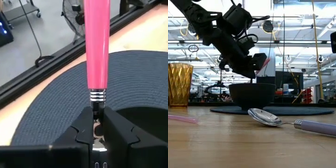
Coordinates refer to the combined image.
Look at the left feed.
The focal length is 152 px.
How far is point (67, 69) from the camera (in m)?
0.306
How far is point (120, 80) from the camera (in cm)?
26.0
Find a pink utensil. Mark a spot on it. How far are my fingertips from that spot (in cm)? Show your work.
Where the fingertips would meet: pixel (96, 112), depth ~ 11.0 cm
Pink utensil: pixel (98, 42), depth ~ 9.0 cm
Forward = object depth - fingertip depth = 9.0 - 11.0 = -2.0 cm
Right of the fingertips ~ -0.1 cm
Down from the fingertips ~ -4.5 cm
Total distance = sqrt(forward**2 + right**2 + down**2) = sqrt((-2.0)**2 + (-0.1)**2 + (-4.5)**2) = 4.9 cm
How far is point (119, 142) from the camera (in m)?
0.070
